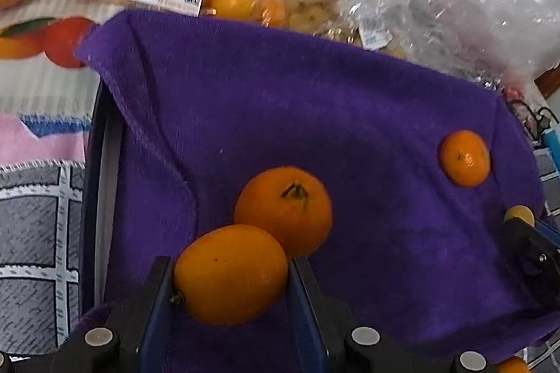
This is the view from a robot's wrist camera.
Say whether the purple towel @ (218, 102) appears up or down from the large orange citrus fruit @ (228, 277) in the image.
up
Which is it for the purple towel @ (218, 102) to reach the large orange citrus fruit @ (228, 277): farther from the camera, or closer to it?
closer
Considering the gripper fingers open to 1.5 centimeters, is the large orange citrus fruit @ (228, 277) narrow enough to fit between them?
no
